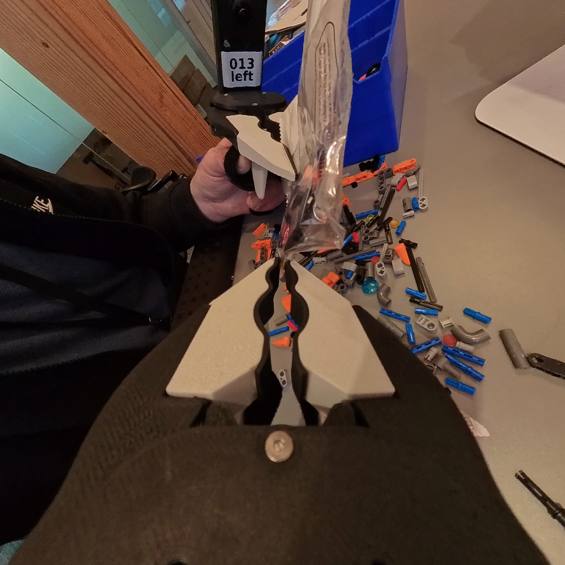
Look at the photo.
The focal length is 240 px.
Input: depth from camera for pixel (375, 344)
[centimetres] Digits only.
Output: 7.8
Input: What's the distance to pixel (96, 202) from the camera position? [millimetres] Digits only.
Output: 367
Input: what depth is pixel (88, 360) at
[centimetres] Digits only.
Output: 25.5
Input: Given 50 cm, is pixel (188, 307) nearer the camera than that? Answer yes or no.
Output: yes
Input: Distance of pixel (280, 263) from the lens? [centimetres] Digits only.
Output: 13.3
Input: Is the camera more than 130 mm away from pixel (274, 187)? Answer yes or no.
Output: yes
